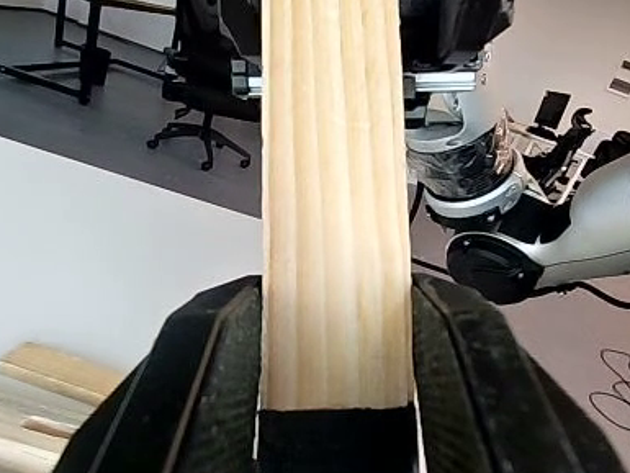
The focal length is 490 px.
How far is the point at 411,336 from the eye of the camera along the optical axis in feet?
0.31

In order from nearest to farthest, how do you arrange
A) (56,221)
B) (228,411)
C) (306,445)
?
(228,411)
(306,445)
(56,221)

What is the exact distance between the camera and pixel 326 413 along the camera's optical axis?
0.295 feet

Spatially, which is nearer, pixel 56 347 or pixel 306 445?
pixel 306 445

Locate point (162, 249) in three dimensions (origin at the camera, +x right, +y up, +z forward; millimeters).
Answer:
(-157, -14, 512)

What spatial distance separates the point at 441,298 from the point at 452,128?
9.56 inches

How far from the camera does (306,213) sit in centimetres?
9.9

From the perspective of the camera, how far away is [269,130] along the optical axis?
0.10 m

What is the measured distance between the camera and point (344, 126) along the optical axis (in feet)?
0.34

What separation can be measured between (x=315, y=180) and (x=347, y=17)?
0.04 metres

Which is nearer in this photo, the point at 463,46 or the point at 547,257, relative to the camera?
the point at 463,46

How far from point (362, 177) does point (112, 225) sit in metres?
0.48

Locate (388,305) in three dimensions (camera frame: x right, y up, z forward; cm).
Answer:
(1.4, -1.3, 9.5)

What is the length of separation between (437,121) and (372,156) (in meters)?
0.21

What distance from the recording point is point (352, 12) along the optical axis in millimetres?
111

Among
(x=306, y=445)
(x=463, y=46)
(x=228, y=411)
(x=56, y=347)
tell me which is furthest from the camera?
(x=56, y=347)

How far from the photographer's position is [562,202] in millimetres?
385

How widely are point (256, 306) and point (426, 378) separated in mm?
32

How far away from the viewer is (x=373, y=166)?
0.10 meters

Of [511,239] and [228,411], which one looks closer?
[228,411]

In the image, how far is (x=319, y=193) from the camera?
0.10m

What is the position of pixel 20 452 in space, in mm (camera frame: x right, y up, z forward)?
(-155, -114, 260)

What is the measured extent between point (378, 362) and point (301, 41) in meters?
0.07
